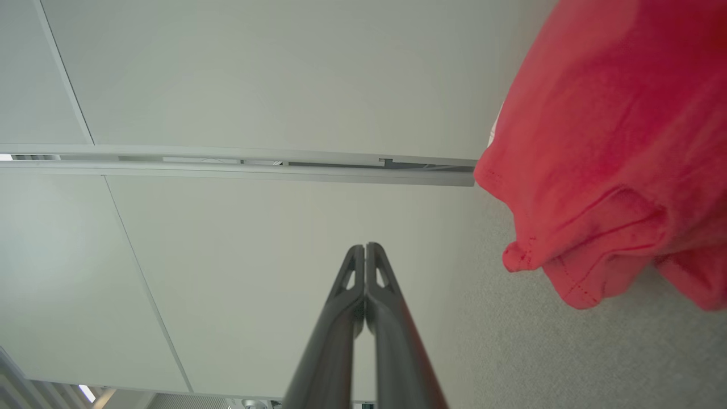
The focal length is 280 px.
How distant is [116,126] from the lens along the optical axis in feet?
2.27

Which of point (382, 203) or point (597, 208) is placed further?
point (382, 203)

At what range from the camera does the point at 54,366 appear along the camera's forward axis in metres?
1.10

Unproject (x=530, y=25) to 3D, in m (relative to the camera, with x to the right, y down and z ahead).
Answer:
(0.195, -0.231, 0.312)

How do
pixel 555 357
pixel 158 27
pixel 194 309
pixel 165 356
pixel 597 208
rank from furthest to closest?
pixel 165 356 > pixel 194 309 > pixel 158 27 > pixel 555 357 > pixel 597 208

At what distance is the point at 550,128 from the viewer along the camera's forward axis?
0.14 m

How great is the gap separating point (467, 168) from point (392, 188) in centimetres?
20.1

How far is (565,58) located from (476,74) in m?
0.58

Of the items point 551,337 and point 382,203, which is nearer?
point 551,337

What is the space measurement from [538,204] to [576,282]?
1.78 inches

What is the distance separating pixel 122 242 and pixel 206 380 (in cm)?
65.1

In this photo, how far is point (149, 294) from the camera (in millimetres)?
965

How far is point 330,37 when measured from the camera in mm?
601

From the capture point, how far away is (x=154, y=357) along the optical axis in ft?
3.60

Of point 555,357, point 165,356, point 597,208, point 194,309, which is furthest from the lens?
point 165,356

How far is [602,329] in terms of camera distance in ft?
0.58

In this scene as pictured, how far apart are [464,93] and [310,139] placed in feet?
1.26

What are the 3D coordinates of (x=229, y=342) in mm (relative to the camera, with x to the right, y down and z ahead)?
(-491, 430, 1032)

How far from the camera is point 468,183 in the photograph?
745 mm

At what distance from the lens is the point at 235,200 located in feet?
2.57

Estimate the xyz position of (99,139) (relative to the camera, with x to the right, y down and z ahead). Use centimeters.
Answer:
(-68.4, -22.6, 70.8)

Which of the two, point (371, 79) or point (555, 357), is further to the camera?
point (371, 79)

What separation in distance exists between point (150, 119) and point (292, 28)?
16.42 inches
